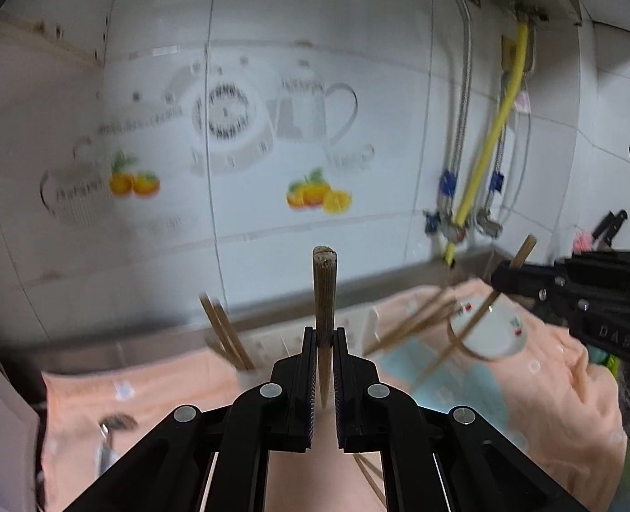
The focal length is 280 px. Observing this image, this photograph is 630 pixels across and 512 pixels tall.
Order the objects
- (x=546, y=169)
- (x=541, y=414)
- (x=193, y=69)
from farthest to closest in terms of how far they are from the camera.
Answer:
1. (x=546, y=169)
2. (x=541, y=414)
3. (x=193, y=69)

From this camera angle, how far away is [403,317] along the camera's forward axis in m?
0.53

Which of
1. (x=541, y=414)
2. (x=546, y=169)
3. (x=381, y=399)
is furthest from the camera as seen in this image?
(x=546, y=169)

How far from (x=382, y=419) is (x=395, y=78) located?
1.368 ft

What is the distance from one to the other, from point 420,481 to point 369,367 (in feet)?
0.17

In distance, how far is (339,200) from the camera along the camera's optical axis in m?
0.40

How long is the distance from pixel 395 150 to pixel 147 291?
41.7cm

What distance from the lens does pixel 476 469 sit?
4.2cm

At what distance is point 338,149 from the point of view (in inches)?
14.10

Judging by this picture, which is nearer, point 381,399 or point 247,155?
point 381,399

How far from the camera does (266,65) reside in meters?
0.27

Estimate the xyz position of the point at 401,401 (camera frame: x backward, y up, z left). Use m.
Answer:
(-0.071, -0.043, -0.025)

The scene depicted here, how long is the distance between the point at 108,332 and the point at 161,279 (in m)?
0.13

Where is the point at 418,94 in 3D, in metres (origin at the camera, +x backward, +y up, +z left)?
(-0.359, 0.253, -0.158)

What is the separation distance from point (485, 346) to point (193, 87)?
638mm

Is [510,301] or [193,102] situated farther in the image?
[510,301]

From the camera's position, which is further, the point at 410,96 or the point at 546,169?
the point at 546,169

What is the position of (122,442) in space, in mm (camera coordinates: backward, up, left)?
(-260, -265, 283)

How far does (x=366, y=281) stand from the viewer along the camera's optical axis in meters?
0.48

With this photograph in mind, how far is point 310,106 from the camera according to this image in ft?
1.03

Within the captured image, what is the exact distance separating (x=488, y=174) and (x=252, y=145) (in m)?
0.45

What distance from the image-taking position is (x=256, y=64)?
0.26 meters

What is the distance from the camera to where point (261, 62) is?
0.866 feet
